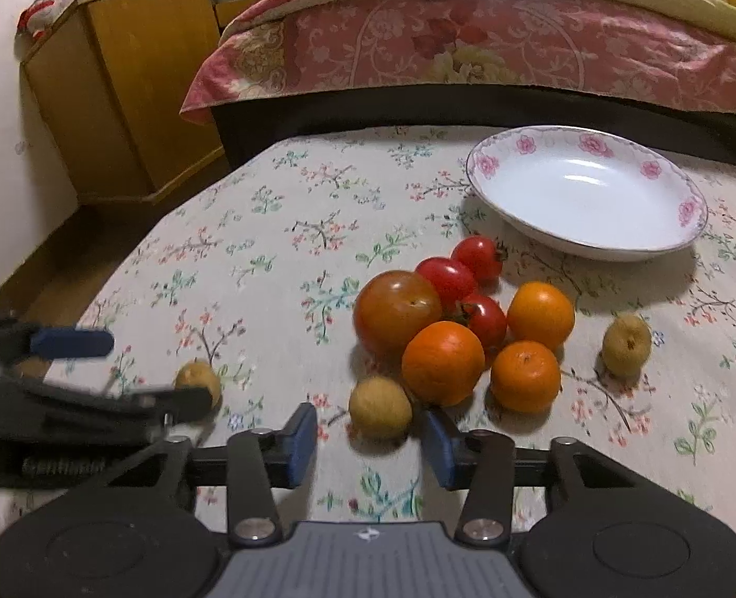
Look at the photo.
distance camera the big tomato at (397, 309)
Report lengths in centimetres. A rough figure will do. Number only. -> 16
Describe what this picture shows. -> Black gripper jaws reach toward red, orange and tan produce on a flowery tablecloth, with an empty dish nearby and a pink floral cover behind.
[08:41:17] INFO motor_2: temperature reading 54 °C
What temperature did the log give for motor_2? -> The log gave a temperature of 54 °C for motor_2.
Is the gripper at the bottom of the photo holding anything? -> It doesn't seem to be holding anything, as its jaws are open around a small tan fruit.
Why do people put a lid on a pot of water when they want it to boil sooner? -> The lid keeps heat and steam in, so the water warms up faster.
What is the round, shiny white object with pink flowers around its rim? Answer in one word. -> Plate
